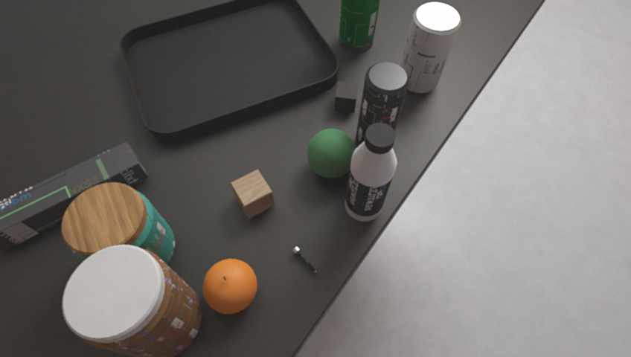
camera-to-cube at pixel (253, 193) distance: 48.8 centimeters
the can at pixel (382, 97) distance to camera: 45.7 centimeters
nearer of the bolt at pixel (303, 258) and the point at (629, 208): the bolt at pixel (303, 258)
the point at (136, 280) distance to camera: 33.5 centimeters
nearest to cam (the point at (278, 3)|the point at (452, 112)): the point at (452, 112)
